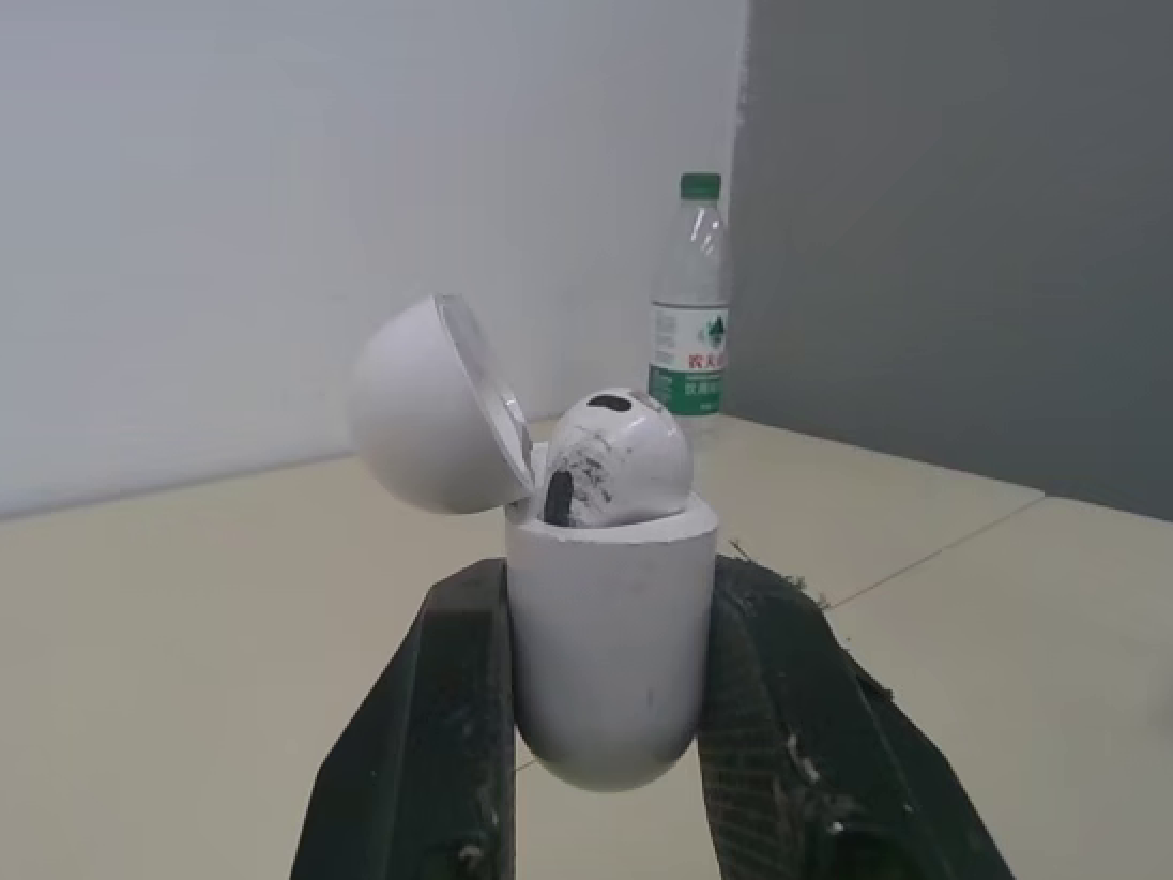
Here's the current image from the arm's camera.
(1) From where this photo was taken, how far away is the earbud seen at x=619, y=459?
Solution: It's about 0.08 metres away.
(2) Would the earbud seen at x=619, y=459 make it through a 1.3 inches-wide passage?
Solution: Yes
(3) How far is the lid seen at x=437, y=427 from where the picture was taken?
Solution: Its depth is about 0.07 metres.
